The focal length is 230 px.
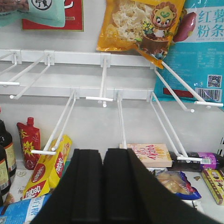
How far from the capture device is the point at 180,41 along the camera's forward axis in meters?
0.528

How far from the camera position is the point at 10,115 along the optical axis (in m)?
0.698

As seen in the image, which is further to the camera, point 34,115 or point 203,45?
point 34,115

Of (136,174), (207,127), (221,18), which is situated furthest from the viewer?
(207,127)

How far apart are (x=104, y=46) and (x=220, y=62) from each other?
0.906 ft

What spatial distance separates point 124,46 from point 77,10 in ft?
0.461

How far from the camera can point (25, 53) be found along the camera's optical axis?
588 mm

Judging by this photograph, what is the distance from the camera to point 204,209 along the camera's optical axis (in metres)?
0.644

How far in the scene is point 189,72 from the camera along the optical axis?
54.8 cm

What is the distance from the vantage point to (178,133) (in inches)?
29.77

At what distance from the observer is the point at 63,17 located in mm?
349

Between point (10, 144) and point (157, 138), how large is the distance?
44.7 cm

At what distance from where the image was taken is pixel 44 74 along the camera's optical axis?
0.642m

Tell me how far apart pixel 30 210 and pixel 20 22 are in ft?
1.496

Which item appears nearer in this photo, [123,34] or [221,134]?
[123,34]

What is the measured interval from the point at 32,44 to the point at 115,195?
594mm

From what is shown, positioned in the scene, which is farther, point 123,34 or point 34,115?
point 34,115

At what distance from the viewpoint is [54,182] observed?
1.915 ft

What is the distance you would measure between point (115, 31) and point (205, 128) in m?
0.434

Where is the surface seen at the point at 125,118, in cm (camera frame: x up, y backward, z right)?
(-2.0, -72.0, 4.2)

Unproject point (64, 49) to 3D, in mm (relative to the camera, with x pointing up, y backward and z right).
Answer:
(168, -608, -128)

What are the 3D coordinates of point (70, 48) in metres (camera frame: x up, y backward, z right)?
(0.170, -0.609, -0.111)

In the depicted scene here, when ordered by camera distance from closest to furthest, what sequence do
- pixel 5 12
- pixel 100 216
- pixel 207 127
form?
pixel 100 216, pixel 5 12, pixel 207 127
